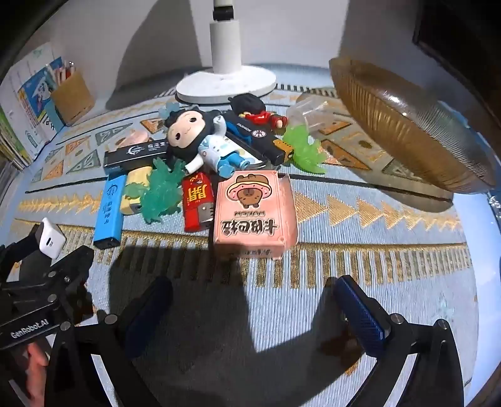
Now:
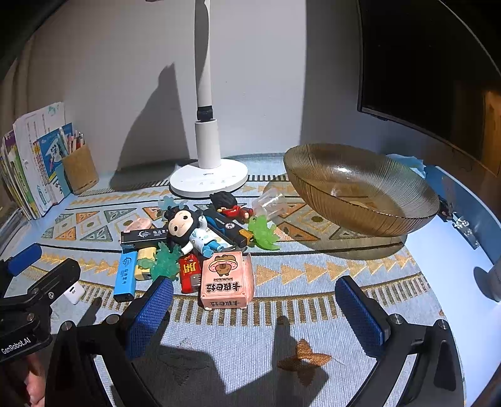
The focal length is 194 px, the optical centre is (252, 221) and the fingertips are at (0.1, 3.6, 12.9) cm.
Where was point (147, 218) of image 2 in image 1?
[144, 131]
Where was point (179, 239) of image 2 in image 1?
[183, 152]
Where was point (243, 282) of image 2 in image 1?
[281, 220]
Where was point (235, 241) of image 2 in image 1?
[266, 156]
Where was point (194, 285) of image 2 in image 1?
[203, 221]
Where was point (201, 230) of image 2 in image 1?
[216, 137]
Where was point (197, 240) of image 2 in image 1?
[210, 151]
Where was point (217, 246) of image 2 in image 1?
[240, 162]
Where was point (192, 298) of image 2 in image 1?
[200, 240]
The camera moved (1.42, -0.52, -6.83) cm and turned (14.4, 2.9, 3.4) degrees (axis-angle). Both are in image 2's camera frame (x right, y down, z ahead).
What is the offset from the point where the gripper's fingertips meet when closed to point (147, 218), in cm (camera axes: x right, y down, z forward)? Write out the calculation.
Match in image 1: (144, 131)
Lens distortion: too large to triangulate
Estimated depth: about 26.1 cm
Right of the camera: about -15.8 cm
Down from the camera: about -0.5 cm
Offset = (right, down, depth) - fingertips = (-15.8, -0.5, 26.1) - (0.1, 3.6, 12.9) = (-15.9, -4.1, 13.2) cm
If I closed now, would that point be between the fingertips? no
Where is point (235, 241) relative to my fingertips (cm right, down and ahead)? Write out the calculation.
Match in image 1: (266, 156)
Lens distortion: too large to triangulate
Estimated depth: about 20.9 cm
Right of the camera = (x - centre x) * depth / focal length = (235 - 252) * 20.9 / 194 = -1.8 cm
Down from the camera = (y - centre y) * depth / focal length = (241 - 221) * 20.9 / 194 = 2.2 cm
Offset = (right, down, depth) - fingertips = (-1.8, 2.2, 20.9) - (0.1, 3.6, 12.9) = (-1.9, -1.4, 8.0) cm
If I closed now, would that point be between the fingertips? no
